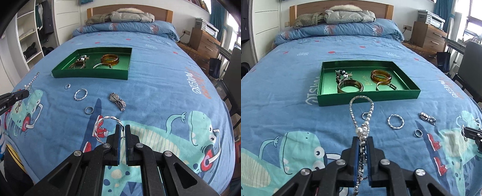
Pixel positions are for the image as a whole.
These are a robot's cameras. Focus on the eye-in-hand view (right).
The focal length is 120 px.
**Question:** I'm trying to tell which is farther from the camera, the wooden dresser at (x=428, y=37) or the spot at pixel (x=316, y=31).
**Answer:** I think the wooden dresser at (x=428, y=37).

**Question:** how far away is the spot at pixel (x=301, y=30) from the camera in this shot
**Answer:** Approximately 100.1 cm.

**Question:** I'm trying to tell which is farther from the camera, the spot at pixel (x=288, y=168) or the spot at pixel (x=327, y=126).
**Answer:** The spot at pixel (x=327, y=126) is further away.

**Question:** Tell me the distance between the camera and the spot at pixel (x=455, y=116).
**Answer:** Its depth is about 29.5 cm.

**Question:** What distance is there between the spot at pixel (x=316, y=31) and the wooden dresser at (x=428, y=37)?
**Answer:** It comes to 158.2 cm.

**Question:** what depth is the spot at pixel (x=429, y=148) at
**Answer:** About 21.1 cm from the camera.

